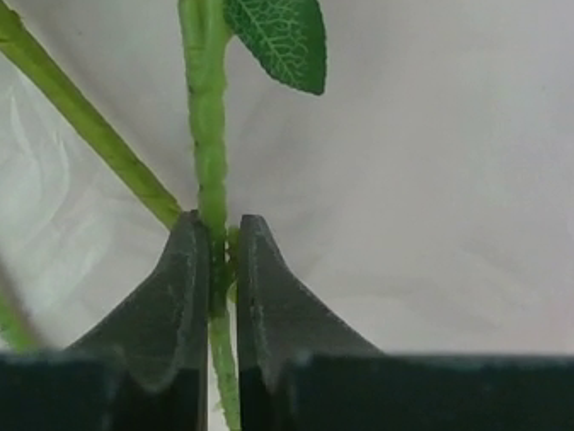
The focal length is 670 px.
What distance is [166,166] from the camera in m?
0.16

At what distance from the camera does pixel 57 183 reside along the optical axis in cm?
15.3

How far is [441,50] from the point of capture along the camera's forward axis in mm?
175

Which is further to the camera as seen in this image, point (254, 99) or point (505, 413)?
point (254, 99)

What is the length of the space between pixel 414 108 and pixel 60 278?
101 millimetres

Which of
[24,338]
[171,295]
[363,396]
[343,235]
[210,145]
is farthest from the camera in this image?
[343,235]

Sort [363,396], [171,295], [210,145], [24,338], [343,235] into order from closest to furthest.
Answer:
[363,396] → [171,295] → [210,145] → [24,338] → [343,235]

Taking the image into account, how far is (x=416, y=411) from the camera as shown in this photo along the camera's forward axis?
34 mm

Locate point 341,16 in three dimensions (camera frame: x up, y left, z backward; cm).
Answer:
(5.0, -1.4, -16.3)

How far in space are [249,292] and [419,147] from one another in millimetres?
97

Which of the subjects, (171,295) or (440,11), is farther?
(440,11)

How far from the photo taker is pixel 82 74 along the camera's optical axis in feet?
0.48

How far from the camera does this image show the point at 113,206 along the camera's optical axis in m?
0.16

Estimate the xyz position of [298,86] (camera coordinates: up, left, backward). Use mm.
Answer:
(26, -2, -130)

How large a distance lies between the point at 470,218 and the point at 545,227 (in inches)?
1.04

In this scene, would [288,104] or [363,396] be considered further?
[288,104]

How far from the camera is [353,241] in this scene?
0.608 ft

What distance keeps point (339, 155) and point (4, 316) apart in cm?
9.3

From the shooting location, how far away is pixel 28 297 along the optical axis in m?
0.16

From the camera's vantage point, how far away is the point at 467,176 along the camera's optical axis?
19.0cm

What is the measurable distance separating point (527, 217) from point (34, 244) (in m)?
0.14

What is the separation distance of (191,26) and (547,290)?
0.15 metres

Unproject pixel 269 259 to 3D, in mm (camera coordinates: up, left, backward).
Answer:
(-7, 3, -117)
